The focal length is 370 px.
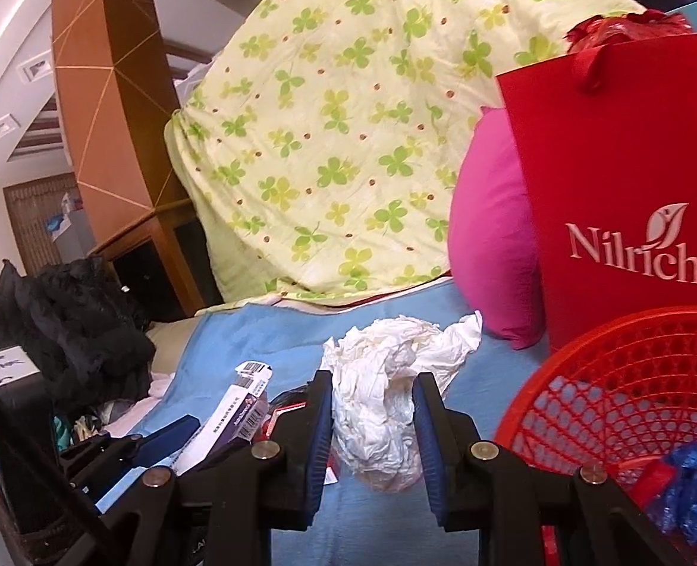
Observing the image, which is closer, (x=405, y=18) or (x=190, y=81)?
(x=405, y=18)

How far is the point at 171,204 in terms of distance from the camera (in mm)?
1145

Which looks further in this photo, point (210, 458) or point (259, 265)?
point (259, 265)

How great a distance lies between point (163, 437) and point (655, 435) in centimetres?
37.0

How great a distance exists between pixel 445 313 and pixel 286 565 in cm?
50.6

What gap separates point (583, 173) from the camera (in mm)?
228

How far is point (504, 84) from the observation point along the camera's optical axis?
0.260 metres

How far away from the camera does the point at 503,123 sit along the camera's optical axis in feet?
1.626

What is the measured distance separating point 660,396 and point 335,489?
1.038 feet

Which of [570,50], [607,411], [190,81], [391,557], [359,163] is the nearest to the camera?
[607,411]

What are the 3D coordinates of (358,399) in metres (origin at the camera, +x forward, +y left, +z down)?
(0.118, -0.003, 0.039)

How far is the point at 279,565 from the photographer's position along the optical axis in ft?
0.849

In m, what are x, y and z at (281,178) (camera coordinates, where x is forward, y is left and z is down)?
(1.118, 0.215, -0.332)

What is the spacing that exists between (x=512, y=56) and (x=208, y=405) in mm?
871

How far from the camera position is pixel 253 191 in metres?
1.143

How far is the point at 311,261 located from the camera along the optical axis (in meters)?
1.022

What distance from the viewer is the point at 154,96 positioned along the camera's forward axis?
1.154 m

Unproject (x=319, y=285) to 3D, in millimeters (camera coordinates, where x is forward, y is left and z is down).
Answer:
(997, 79, 6)

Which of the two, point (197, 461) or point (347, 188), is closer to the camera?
point (197, 461)

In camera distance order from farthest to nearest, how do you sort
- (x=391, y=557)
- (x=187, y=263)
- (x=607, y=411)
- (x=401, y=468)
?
(x=187, y=263)
(x=391, y=557)
(x=607, y=411)
(x=401, y=468)

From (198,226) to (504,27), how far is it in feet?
3.824

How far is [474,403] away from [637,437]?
201mm

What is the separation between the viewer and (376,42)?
37.05 inches
